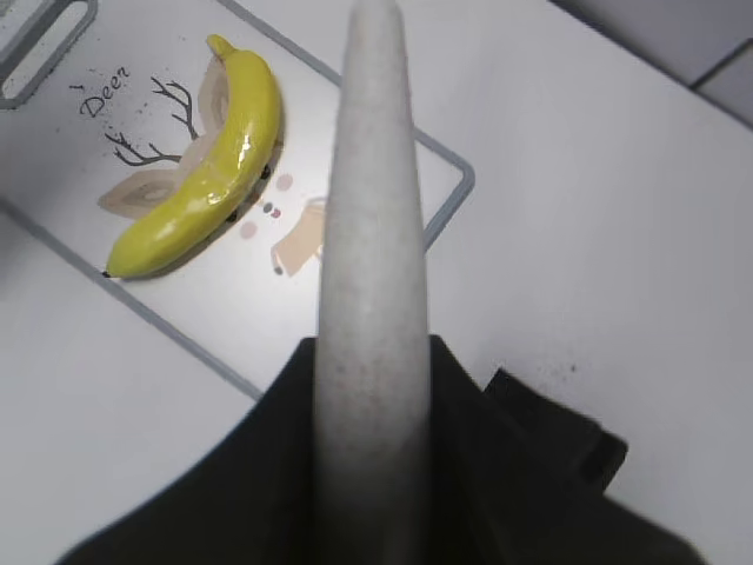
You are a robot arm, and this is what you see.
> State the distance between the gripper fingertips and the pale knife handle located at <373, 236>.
4.3 cm
